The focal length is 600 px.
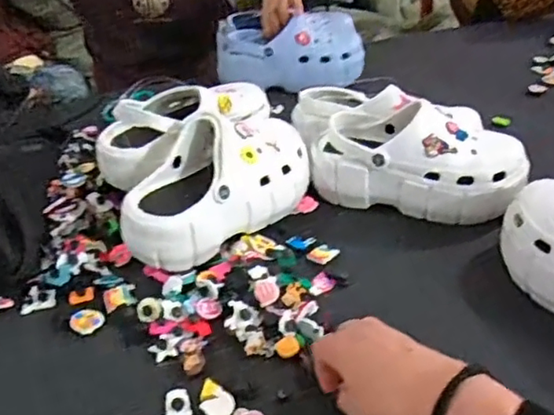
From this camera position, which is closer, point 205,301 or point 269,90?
point 205,301

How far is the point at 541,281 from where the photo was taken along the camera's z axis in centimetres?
56.7

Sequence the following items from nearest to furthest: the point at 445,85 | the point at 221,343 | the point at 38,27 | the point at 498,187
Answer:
the point at 221,343 < the point at 498,187 < the point at 445,85 < the point at 38,27

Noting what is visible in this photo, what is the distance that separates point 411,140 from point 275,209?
0.561 feet

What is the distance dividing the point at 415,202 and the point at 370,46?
0.846 m

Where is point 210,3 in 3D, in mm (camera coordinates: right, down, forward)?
(-137, -423, 1228)

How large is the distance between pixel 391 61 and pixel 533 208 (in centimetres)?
90.2

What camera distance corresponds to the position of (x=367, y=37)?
1.441m

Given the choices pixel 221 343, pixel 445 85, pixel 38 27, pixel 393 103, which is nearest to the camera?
pixel 221 343

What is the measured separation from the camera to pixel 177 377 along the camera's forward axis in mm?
522

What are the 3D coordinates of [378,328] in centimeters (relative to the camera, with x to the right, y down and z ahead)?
(7.2, 8.6, 42.7)

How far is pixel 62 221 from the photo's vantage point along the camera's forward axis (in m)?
0.664

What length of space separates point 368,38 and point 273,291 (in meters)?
1.016

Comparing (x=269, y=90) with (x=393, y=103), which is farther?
(x=269, y=90)

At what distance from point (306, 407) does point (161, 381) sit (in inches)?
5.05

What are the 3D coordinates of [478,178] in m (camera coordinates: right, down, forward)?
(0.224, -0.032, 0.667)

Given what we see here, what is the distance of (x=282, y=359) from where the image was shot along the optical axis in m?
0.534

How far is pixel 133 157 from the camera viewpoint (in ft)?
2.246

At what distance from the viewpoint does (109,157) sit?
0.689 metres

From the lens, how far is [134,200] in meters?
0.620

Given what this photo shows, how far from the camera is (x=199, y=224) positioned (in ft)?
1.988

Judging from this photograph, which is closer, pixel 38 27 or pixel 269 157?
pixel 269 157

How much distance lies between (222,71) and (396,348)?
712 mm
